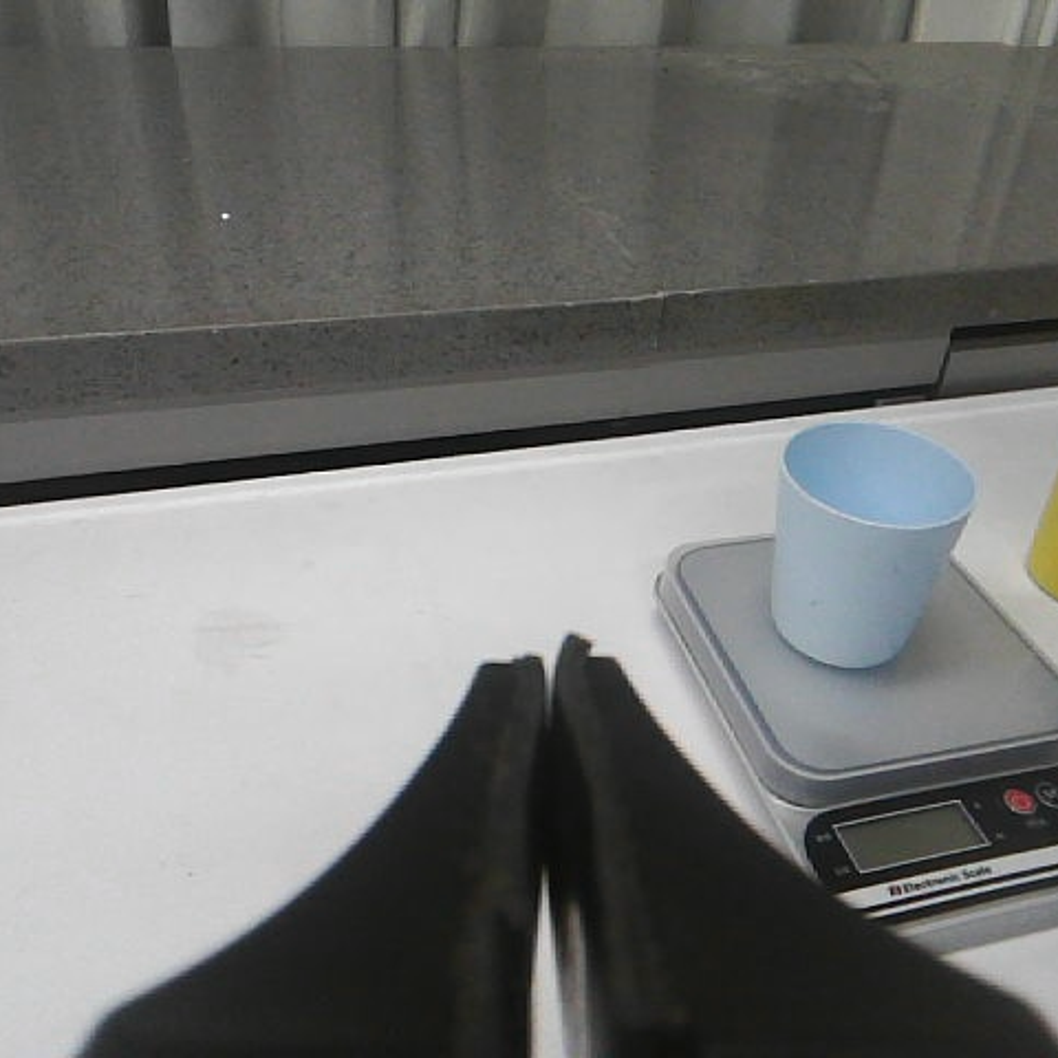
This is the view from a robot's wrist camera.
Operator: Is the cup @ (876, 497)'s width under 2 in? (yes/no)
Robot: No.
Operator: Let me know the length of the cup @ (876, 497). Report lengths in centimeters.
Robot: 10.0 cm.
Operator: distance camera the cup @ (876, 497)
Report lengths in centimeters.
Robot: 45.5 cm.
